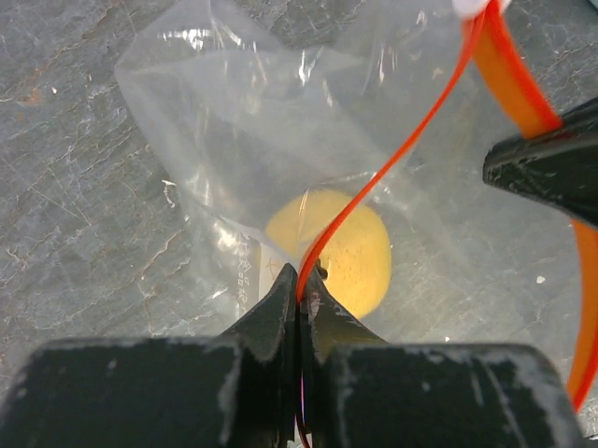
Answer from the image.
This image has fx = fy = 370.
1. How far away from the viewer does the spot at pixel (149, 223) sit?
Roughly 315 mm.
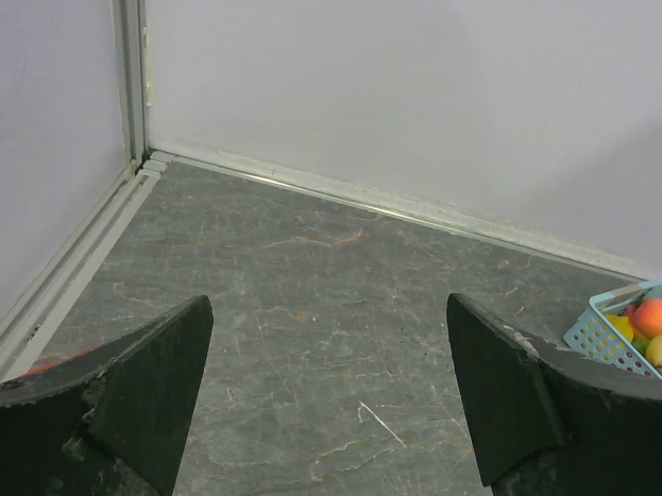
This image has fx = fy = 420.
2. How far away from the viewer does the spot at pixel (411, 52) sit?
Roughly 611 mm.
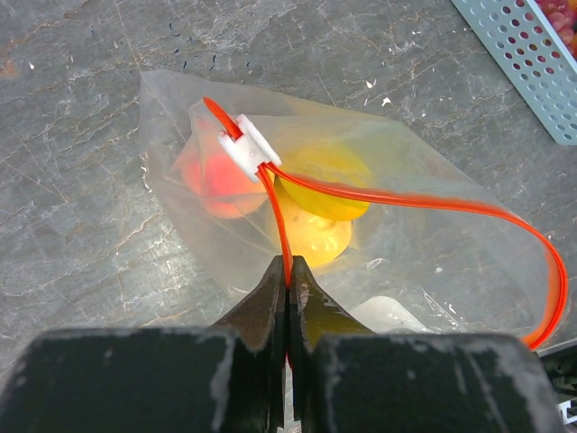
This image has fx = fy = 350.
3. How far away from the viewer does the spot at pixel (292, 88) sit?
Roughly 347 mm.
